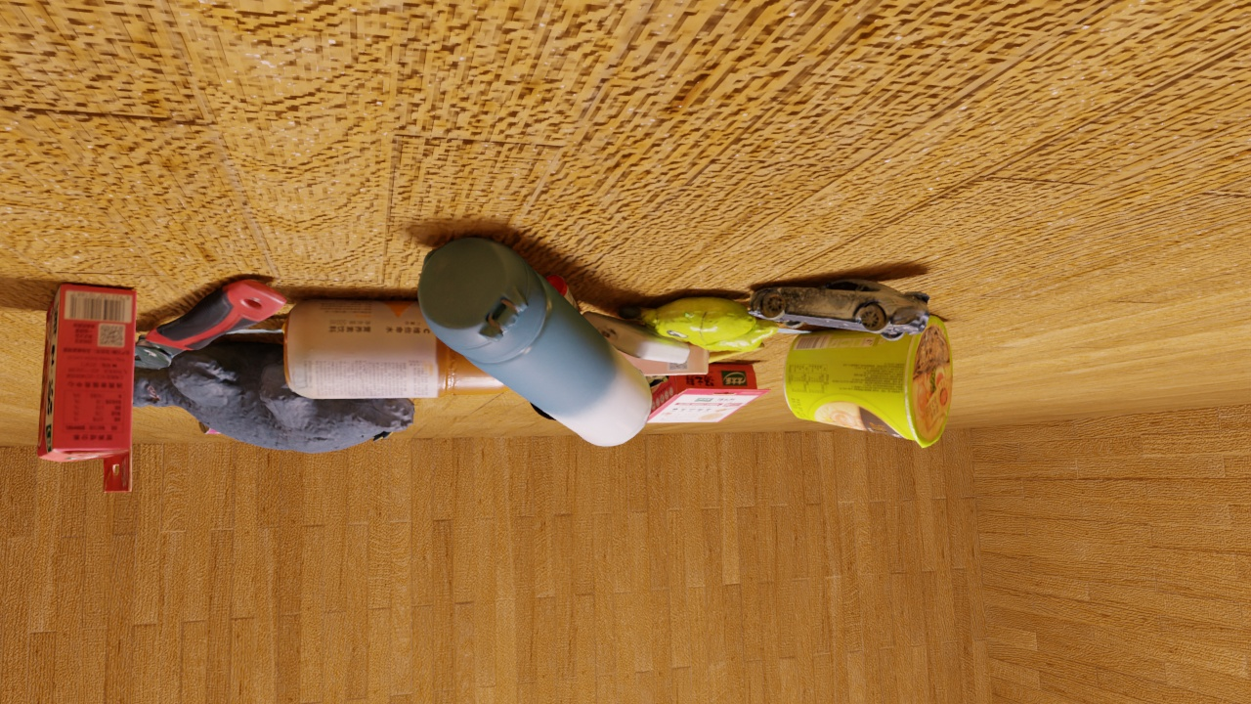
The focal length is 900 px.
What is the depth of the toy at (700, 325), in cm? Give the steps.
Edges: (642, 322), (777, 326)
Actual size parallel to the image plane ≈ 10.0 cm
Apparent size = √((777 - 642)² + (326 - 322)²) = 135 px
Depth = focal length × actual size / apparent size = 900 × 10.0 / 135 = 66.7 cm
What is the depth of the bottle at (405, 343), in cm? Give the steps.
Edges: (287, 383), (501, 383)
Actual size parallel to the image plane ≈ 15.0 cm
Apparent size = 501 - 287 = 214 px
Depth = focal length × actual size / apparent size = 900 × 15.0 / 214 = 63.1 cm
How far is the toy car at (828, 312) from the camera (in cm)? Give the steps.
Edges: (753, 292), (929, 316)
Actual size parallel to the image plane ≈ 12.0 cm
Apparent size = √((929 - 753)² + (316 - 292)²) = 178 px
Depth = focal length × actual size / apparent size = 900 × 12.0 / 178 = 60.7 cm
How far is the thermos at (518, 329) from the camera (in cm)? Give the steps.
Edges: (424, 258), (645, 423)
Actual size parallel to the image plane ≈ 16.8 cm
Apparent size = √((645 - 424)² + (423 - 258)²) = 276 px
Depth = focal length × actual size / apparent size = 900 × 16.8 / 276 = 54.8 cm
